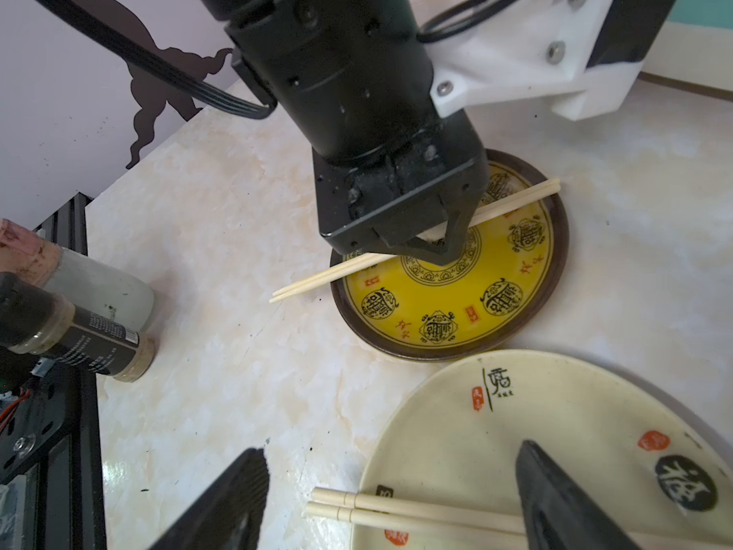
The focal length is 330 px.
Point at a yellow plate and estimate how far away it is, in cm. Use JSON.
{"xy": [426, 312], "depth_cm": 20.5}
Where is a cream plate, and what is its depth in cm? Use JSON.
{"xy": [502, 398], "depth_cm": 16.5}
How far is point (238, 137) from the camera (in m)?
0.422
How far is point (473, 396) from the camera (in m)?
0.168
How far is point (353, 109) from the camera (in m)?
0.113
